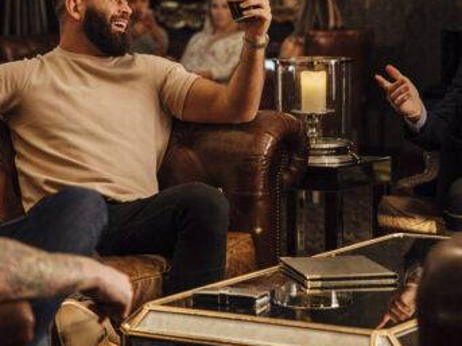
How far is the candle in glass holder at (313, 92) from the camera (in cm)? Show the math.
Opposite edges: (313, 70), (313, 114)
Physical span ≈ 13.6 cm
Apparent span = 114 - 70 = 44 px
Focal length ≈ 1170 px
Distance = focal length · physical span / apparent span = 1170 · 13.6 / 44 = 361.6 cm
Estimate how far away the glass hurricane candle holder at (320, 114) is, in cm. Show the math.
Opposite edges: (323, 56), (323, 162)
Physical span ≈ 33.1 cm
Apparent span = 162 - 56 = 106 px
Distance = focal length · physical span / apparent span = 1170 · 33.1 / 106 = 365.3 cm
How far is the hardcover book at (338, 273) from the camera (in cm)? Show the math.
Opposite edges: (282, 271), (395, 271)
Physical span ≈ 24.4 cm
Apparent span = 395 - 282 = 113 px
Distance = focal length · physical span / apparent span = 1170 · 24.4 / 113 = 252.6 cm
